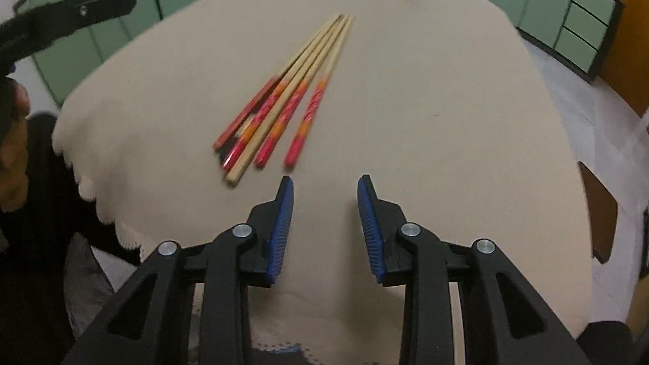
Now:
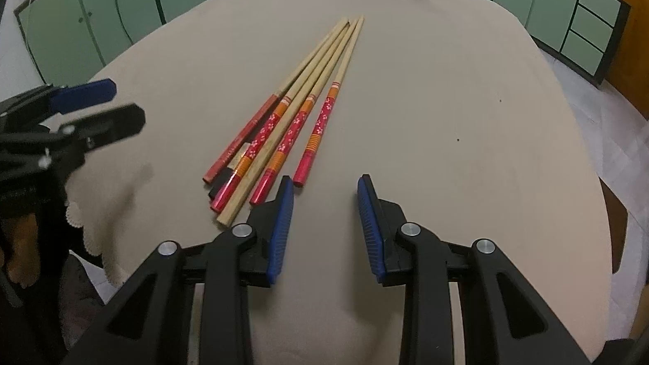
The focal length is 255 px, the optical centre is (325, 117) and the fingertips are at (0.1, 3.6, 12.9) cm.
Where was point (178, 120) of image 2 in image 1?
[186, 101]
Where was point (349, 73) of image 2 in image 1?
[341, 64]
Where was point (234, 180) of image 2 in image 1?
[240, 145]
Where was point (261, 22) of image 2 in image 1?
[260, 17]
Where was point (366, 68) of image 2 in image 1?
[355, 59]
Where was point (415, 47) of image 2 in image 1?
[402, 40]
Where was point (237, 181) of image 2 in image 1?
[243, 146]
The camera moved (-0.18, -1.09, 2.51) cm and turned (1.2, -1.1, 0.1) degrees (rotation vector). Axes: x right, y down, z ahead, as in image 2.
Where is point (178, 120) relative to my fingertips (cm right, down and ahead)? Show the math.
Same point in image 1: (186, 101)
Lens distortion: too large to triangulate
Estimated depth ≈ 17.4 cm
Right of the camera ≈ -11.5 cm
Down from the camera ≈ 0.3 cm
From the fingertips = (right, down, depth) − fingertips = (-11.5, 0.3, 17.4) − (0.1, 3.6, 12.9) = (-11.6, -3.3, 4.5) cm
If I closed now, would that point be between the fingertips? no
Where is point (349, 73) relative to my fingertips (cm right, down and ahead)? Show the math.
Same point in image 1: (341, 64)
Lens distortion: small
Corrected for the turn = (341, 64) rotated by (-1.2, 1.1, -0.1) degrees = (346, 69)
Disparity in y = 69 − 73 = -4 px, too small to triangulate
Estimated depth ≈ 21.2 cm
Right of the camera = (x − centre x) × depth ÷ focal length = (349 − 325) × 21.2 ÷ 255 = 2.0 cm
Down from the camera = (y − centre y) × depth ÷ focal length = (73 − 117) × 21.2 ÷ 255 = -3.7 cm
From the fingertips = (right, down, depth) − fingertips = (2.0, -3.7, 21.2) − (0.1, 3.6, 12.9) = (1.9, -7.3, 8.3) cm
If I closed now, would that point be between the fingertips? no
